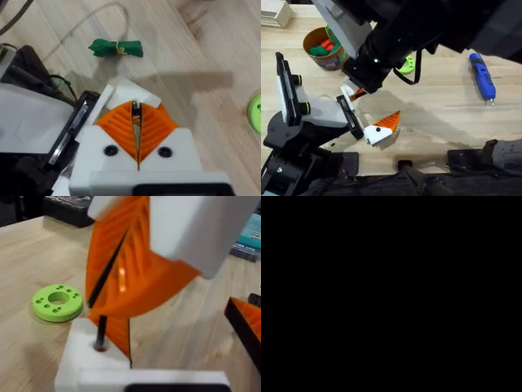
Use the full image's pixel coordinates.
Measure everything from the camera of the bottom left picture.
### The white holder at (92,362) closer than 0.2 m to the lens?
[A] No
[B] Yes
[B] Yes

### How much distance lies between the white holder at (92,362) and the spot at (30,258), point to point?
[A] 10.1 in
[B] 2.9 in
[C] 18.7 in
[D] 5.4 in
[C] 18.7 in

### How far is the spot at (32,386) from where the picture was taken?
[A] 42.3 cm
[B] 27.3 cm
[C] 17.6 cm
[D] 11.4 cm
[B] 27.3 cm

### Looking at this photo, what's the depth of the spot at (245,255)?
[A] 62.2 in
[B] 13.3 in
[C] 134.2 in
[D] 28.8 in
[D] 28.8 in

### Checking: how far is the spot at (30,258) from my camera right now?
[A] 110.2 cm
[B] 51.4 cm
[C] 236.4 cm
[B] 51.4 cm

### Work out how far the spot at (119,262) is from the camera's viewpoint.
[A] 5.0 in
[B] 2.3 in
[A] 5.0 in

